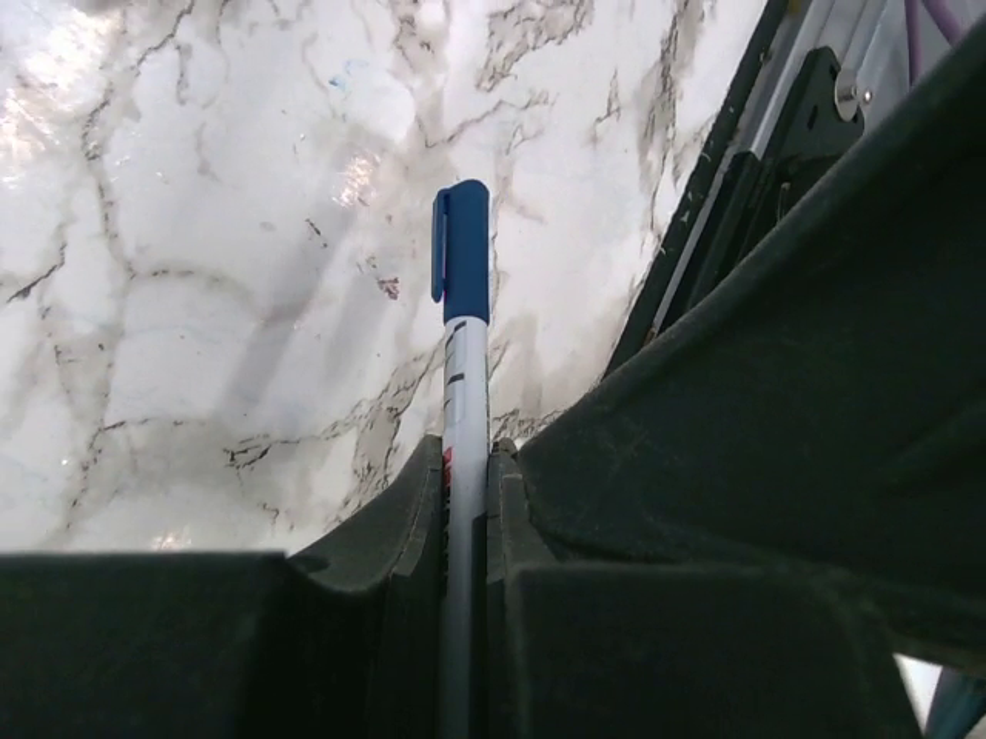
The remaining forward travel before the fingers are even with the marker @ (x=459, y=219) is 1.8 inches.
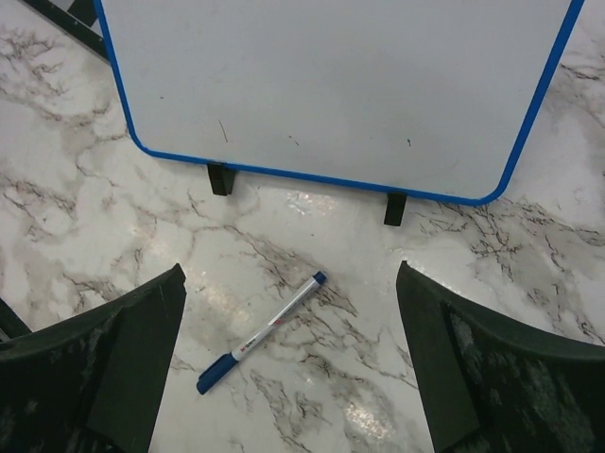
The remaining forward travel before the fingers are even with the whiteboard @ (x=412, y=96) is 5.4 inches.
